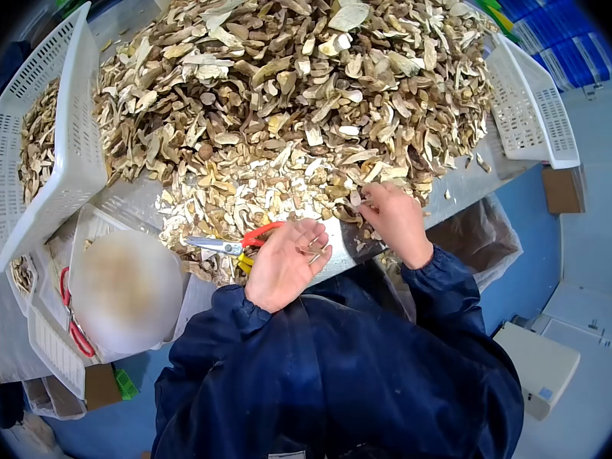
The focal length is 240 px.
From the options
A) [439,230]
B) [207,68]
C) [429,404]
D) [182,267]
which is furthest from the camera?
[439,230]

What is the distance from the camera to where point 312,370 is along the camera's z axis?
201 mm

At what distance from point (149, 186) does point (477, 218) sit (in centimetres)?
96.8

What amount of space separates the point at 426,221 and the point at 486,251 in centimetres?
48.7

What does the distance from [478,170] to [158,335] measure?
0.817 m

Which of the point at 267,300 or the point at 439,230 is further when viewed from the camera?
the point at 439,230

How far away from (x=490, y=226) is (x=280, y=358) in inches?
32.39

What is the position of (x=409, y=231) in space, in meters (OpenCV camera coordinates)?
(0.141, 0.001, 0.302)

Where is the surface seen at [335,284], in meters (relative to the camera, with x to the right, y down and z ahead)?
(0.056, 0.104, 0.439)

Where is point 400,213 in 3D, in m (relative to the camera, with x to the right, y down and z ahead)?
(0.127, -0.023, 0.300)

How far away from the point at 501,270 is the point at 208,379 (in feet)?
2.492

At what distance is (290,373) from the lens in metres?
0.197

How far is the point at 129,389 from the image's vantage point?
38.40 inches

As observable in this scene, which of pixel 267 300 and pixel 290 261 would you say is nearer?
pixel 267 300

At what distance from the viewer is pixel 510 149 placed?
1.605ft

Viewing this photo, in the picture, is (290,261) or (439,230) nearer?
(290,261)

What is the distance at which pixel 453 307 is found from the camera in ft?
1.013

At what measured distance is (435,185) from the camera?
0.450m

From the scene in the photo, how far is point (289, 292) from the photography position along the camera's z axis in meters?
0.298

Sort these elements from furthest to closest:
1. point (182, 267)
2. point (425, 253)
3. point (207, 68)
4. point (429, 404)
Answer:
point (182, 267) > point (425, 253) > point (207, 68) > point (429, 404)

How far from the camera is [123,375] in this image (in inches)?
39.82

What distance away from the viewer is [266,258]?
0.951 ft

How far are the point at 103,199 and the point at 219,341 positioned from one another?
1.192 feet
